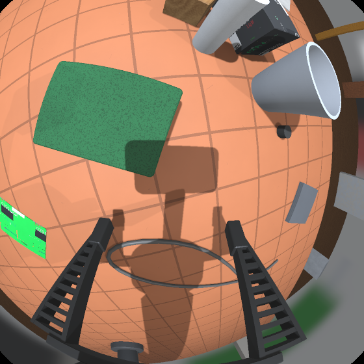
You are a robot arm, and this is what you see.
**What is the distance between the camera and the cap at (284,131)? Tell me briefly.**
In camera coordinates, the cap at (284,131) has a depth of 0.144 m.

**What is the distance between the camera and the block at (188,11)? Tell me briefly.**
In camera coordinates, the block at (188,11) has a depth of 0.082 m.

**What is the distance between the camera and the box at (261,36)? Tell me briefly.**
In camera coordinates, the box at (261,36) has a depth of 0.078 m.

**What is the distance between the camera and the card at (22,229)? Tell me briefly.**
In camera coordinates, the card at (22,229) has a depth of 0.109 m.

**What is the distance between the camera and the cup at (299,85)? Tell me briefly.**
In camera coordinates, the cup at (299,85) has a depth of 0.074 m.

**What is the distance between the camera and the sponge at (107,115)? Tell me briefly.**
In camera coordinates, the sponge at (107,115) has a depth of 0.091 m.

